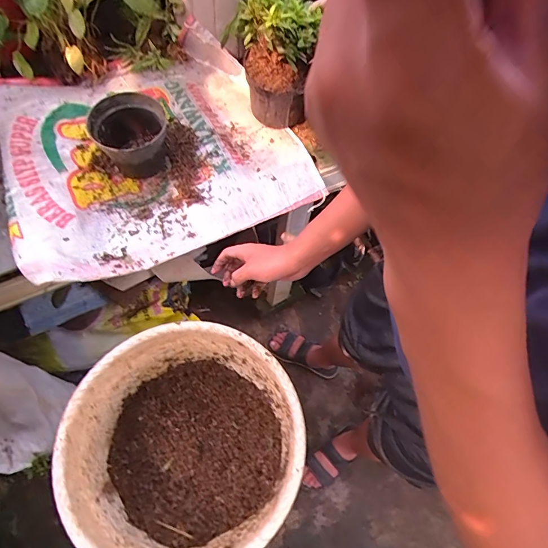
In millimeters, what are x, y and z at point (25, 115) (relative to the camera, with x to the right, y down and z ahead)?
(-511, -325, 800)

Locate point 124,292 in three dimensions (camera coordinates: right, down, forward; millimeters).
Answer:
(-495, 63, 1293)

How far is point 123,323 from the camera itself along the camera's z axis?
51.03 inches

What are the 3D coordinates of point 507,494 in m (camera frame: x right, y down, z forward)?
(0.118, 0.112, 0.197)

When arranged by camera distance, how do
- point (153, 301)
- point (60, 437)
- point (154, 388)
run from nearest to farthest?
point (60, 437)
point (154, 388)
point (153, 301)

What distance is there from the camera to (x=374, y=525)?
4.243ft

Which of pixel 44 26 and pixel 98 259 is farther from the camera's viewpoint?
pixel 44 26

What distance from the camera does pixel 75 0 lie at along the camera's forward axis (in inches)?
32.18

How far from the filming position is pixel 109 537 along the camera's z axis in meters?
0.627

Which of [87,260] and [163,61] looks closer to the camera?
[87,260]

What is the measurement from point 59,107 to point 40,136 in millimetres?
78

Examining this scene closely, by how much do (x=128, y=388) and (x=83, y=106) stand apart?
598mm

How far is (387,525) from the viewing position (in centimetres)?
128.5

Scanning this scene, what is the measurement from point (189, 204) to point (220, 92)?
0.354 m

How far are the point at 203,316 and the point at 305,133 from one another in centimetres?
77.8

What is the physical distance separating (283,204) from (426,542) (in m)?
1.206

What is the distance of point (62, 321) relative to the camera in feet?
4.152

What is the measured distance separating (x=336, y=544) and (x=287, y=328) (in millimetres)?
742

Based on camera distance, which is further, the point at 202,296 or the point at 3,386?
the point at 202,296

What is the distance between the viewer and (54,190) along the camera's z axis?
0.732 m

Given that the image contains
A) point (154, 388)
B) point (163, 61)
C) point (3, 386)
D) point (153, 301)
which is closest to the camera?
point (154, 388)

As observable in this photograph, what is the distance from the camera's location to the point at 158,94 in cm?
89.1

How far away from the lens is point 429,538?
1269 millimetres
